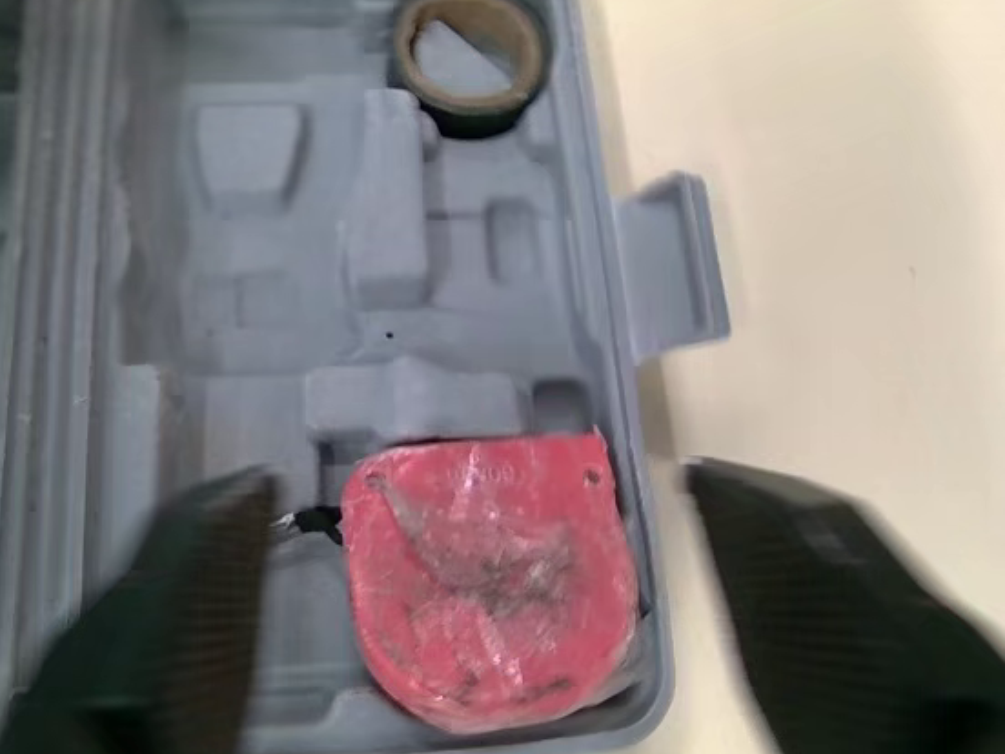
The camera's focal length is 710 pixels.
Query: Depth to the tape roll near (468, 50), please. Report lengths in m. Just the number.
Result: 0.185
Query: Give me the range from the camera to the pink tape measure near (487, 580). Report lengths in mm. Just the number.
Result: 140
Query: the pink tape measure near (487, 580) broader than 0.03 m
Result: yes
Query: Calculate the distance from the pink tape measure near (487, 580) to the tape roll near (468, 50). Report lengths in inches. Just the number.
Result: 5.4
